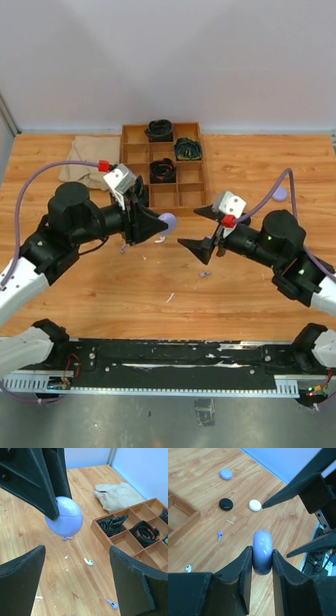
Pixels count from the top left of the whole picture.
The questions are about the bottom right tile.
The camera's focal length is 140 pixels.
the tiny stemmed lilac plastic earbud at column 219, row 536 depth value (mm) ... 436
camera range to the wooden tabletop at column 201, row 490 (mm) ... 504
closest between the round lilac plastic charging case at column 262, row 541 and the white plastic earbud at column 188, row 568 ... round lilac plastic charging case
farther item, the spot at column 208, row 471 vs the spot at column 303, row 492 ... spot at column 208, row 471
the spot at column 335, row 561 camera depth (mm) ... 542
